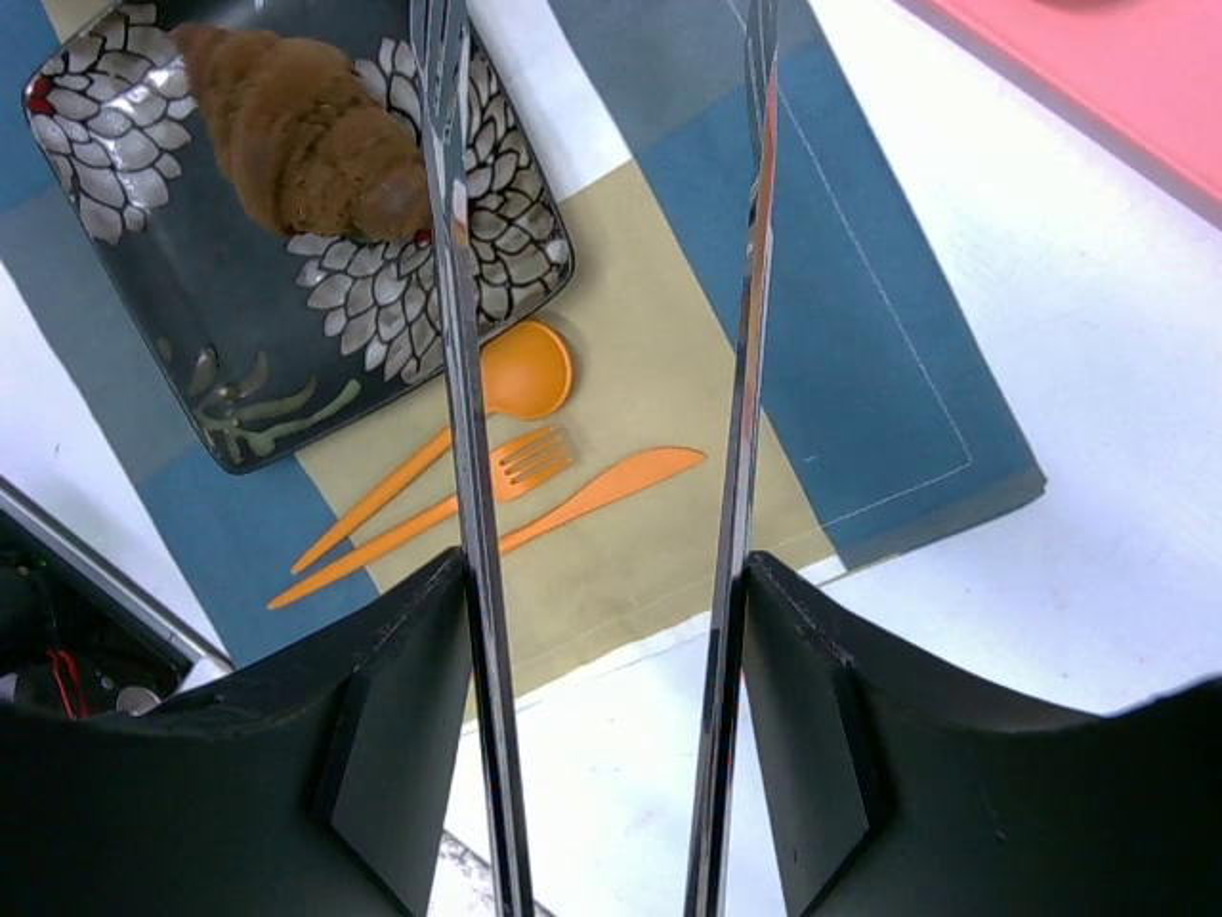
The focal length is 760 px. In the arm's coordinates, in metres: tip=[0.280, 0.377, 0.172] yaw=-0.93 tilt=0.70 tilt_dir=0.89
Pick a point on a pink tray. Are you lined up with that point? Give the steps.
Pink tray: at (1135, 65)
Going straight down, the gripper lands at: (692, 436)
Error right in the image ≈ 0.148 m
Error up in the image ≈ 0.130 m
Image right, in the arm's axes = (cos(yaw), sin(yaw)) = (cos(-0.93), sin(-0.93)) = (0.598, -0.802)
Image up, in the arm's axes = (-sin(yaw), cos(yaw)) = (0.802, 0.598)
Move = error right · image right + error up · image up = 0.148 · (0.598, -0.802) + 0.130 · (0.802, 0.598) = (0.193, -0.041) m
Target = tip + move = (0.280, 0.377) + (0.193, -0.041) = (0.473, 0.336) m
Distance to move = √(0.193² + (-0.041)²) = 0.197 m
Lined up (within 0.02 m)? 0.197 ≥ 0.02, so no
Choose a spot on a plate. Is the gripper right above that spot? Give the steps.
Plate: at (281, 339)
Going straight down, the gripper lands at: (692, 436)
Error right in the image ≈ -0.180 m
Error up in the image ≈ 0.040 m
Image right, in the arm's axes = (cos(yaw), sin(yaw)) = (cos(-0.93), sin(-0.93)) = (0.598, -0.802)
Image up, in the arm's axes = (-sin(yaw), cos(yaw)) = (0.802, 0.598)
Move = error right · image right + error up · image up = -0.180 · (0.598, -0.802) + 0.040 · (0.802, 0.598) = (-0.076, 0.168) m
Target = tip + move = (0.280, 0.377) + (-0.076, 0.168) = (0.204, 0.545) m
Distance to move = √((-0.076)² + 0.168²) = 0.184 m
Lined up (within 0.02 m)? 0.184 ≥ 0.02, so no
